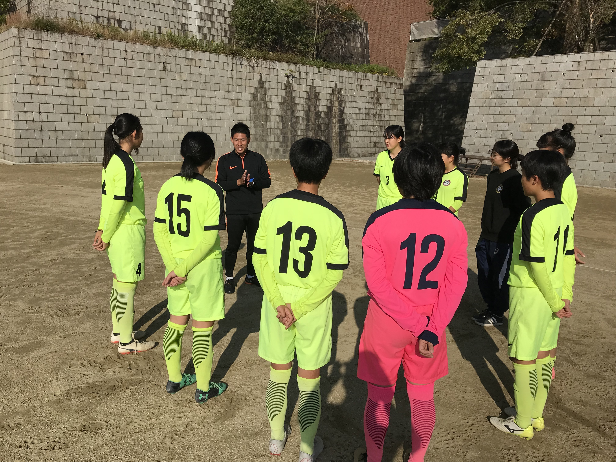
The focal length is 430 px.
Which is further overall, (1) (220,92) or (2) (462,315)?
(1) (220,92)

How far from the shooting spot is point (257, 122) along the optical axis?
17.8 metres

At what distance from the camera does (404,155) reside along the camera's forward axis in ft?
6.72

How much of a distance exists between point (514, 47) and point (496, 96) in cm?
485

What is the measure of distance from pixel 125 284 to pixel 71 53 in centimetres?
1313

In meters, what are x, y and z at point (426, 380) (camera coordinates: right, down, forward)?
(0.60, 0.76, 2.17)

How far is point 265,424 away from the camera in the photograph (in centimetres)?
269

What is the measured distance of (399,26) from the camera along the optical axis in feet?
91.6

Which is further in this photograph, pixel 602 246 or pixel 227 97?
pixel 227 97

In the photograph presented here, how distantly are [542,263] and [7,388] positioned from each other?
3545 millimetres

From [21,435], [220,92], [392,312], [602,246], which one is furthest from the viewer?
[220,92]

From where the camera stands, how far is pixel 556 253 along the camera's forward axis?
8.25ft

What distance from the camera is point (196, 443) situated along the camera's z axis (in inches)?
98.4

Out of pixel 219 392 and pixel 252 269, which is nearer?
pixel 219 392

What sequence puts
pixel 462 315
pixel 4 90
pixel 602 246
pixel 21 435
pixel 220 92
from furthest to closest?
pixel 220 92 → pixel 4 90 → pixel 602 246 → pixel 462 315 → pixel 21 435

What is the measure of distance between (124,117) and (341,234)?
2142 millimetres

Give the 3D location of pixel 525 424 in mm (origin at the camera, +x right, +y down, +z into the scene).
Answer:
(1331, 1184, 2627)

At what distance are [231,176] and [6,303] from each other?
8.52 feet

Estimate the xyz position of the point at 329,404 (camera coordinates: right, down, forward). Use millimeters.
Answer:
(144, 1183, 2932)

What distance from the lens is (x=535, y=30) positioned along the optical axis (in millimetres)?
17234

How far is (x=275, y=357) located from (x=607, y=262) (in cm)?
607

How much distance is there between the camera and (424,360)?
214 cm

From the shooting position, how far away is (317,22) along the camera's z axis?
21.5 meters
